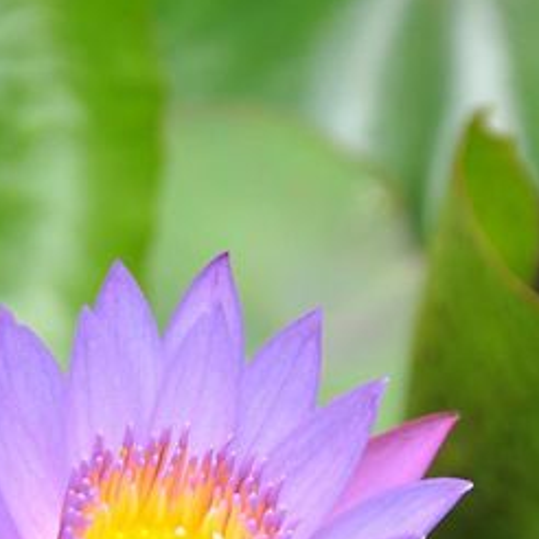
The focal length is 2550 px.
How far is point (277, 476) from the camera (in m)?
0.434
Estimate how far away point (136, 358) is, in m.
0.437
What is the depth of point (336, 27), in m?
0.773
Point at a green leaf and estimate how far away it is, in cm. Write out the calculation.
Pixel: (290, 237)
Edge pixels: (169, 128), (408, 342)
Apparent size = sqrt((408 - 169)^2 + (342 - 128)^2) = 321 px
Real size: about 8.9 cm
Distance from the camera = focal length * real size / apparent size = 2550 * 8.9 / 321 = 70.7 cm
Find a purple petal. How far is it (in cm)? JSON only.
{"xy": [25, 432], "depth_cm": 42.0}
